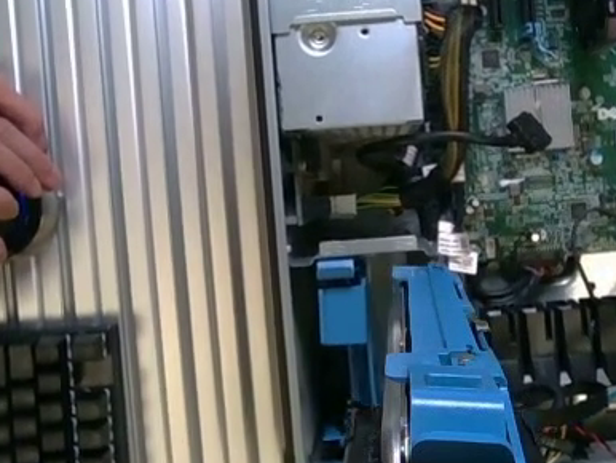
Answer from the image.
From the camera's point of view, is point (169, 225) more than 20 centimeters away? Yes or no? yes
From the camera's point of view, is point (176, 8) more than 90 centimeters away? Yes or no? no
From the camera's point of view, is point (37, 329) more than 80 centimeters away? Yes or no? no
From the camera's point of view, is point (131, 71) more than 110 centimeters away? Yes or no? no
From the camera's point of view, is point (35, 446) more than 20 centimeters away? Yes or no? yes
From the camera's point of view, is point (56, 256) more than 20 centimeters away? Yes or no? yes
